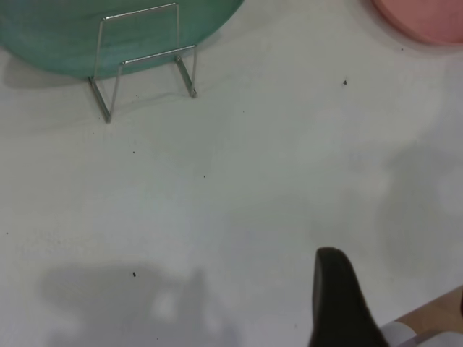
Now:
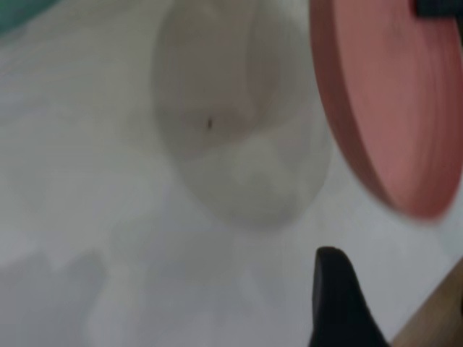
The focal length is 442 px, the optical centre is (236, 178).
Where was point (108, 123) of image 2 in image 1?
[252, 138]
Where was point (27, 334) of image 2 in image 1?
[220, 240]
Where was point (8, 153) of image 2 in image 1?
[208, 156]
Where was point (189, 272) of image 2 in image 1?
[302, 216]
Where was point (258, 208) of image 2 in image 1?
[345, 181]
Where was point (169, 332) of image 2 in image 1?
[293, 248]
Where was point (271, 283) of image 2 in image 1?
[358, 227]
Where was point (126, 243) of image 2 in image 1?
[266, 199]
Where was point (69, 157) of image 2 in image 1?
[234, 157]
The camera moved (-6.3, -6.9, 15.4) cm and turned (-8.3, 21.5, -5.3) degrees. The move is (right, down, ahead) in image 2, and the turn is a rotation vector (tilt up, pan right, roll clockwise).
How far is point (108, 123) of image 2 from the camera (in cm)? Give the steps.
Match in image 1: (252, 138)
Lens distortion: small
With the camera's turn undone = (252, 138) rotated by (8.3, -21.5, 5.3) degrees = (86, 61)
Shift in y = 61 - 123 = -62 px
Pixels from centre = 61 - 178 = -117 px
Depth = (focal length * move down - pixels from centre * move ahead) / shift = (442 * (-6.9) - (-117) * 15.4) / (-62) = (-3049.8 - (-1801.8)) / (-62) = -1248 / (-62) = 20.1 cm
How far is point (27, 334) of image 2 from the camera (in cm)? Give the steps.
Match in image 1: (220, 240)
Lens distortion: small
With the camera's turn undone = (220, 240) rotated by (8.3, -21.5, 5.3) degrees = (41, 168)
Shift in y = 168 - 334 = -166 px
Pixels from centre = 168 - 178 = -10 px
Depth = (focal length * move down - pixels from centre * move ahead) / shift = (442 * (-6.9) - (-10) * 15.4) / (-166) = (-3049.8 - (-154)) / (-166) = -2895.8 / (-166) = 17.4 cm
